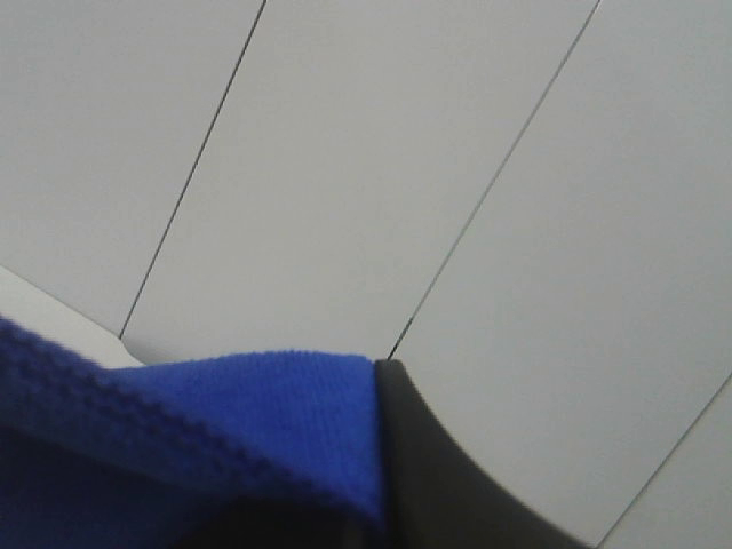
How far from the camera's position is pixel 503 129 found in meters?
0.489

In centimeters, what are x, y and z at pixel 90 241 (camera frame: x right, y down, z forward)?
(-28.8, -1.3, 60.2)

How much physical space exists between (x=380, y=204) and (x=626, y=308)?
23.6 centimetres

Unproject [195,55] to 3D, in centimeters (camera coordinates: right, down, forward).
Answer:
(-15.7, -18.3, 52.8)

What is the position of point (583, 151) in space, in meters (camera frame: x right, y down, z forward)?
(0.182, -0.087, 0.482)

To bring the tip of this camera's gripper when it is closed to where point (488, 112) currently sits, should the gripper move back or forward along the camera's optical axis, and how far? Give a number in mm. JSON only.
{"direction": "forward", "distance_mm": 368}

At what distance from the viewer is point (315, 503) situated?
0.226 feet

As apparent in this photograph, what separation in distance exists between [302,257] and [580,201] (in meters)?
0.258

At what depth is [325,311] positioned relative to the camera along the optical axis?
56.6 centimetres

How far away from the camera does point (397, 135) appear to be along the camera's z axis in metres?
0.508

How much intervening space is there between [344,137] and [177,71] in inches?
6.66

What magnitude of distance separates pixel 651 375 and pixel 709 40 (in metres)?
0.284

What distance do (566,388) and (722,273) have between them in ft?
0.539

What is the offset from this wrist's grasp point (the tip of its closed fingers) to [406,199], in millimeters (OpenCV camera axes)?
(37, -82, 400)

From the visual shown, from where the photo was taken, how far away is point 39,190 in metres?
0.599

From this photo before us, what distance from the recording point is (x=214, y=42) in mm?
522

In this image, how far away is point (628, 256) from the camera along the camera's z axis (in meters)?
0.497

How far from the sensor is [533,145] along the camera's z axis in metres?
0.489

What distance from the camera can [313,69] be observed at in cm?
50.9

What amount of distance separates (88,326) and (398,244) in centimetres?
37.2

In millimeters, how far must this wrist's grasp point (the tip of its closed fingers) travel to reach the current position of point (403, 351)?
449

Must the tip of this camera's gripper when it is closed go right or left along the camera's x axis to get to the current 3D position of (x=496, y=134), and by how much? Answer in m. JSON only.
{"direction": "right", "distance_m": 0.112}
